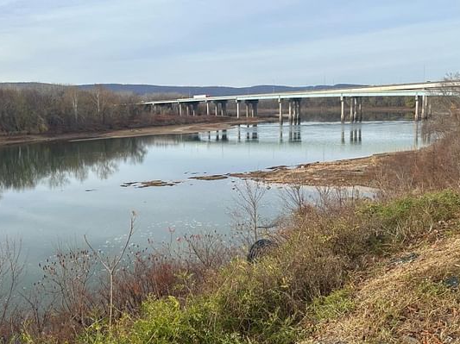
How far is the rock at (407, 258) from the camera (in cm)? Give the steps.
Edge pixels: (392, 262), (418, 254)
Actual span ≈ 35.5 cm
Span in the image = sqrt((418 - 392)^2 + (262 - 254)^2) = 27 px
Focal length ≈ 520 px
Depth = focal length * actual span / span in the image = 520 * 35.5 / 27 = 683.7 cm
